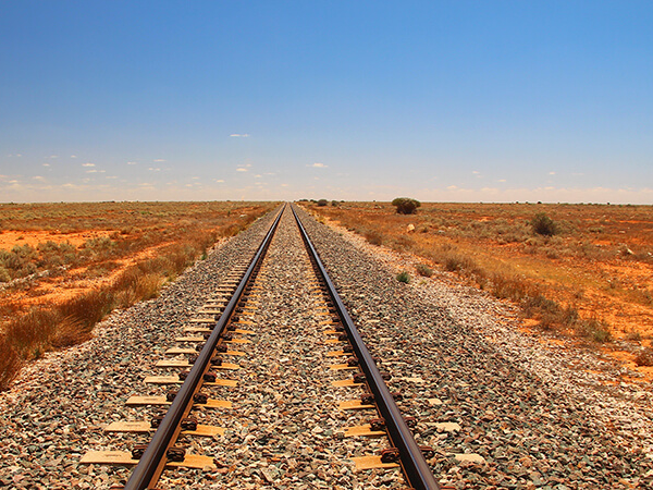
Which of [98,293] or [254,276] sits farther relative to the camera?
[254,276]

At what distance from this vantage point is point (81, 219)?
5011cm

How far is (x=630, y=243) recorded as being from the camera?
2816cm

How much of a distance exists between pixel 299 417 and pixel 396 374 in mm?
1559

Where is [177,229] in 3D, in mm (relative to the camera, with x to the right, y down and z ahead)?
(-11582, -1214, 33548)

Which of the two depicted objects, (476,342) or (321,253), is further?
(321,253)

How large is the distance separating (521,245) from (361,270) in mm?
15010

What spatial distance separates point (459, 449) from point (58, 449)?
132 inches

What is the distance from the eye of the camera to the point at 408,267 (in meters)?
14.8

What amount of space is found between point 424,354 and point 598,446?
2289 mm

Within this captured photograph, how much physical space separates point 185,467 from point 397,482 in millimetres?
1600

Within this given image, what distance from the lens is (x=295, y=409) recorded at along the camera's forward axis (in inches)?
171

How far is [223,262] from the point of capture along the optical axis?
14.2 m

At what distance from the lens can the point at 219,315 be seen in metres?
7.70

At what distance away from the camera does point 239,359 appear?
5.61 m

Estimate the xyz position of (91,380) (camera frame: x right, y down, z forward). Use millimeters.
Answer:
(-2734, 1579, 4932)

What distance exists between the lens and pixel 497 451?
3.86 m

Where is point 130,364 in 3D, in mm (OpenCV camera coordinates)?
(-2502, 1515, 5431)

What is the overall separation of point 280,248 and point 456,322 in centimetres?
1066

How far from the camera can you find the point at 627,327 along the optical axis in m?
9.69

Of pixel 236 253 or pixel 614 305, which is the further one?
pixel 236 253

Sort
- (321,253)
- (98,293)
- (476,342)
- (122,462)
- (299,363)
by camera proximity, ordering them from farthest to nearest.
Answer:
(321,253) > (98,293) > (476,342) > (299,363) > (122,462)

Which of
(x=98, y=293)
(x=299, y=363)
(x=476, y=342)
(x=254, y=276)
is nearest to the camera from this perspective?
(x=299, y=363)
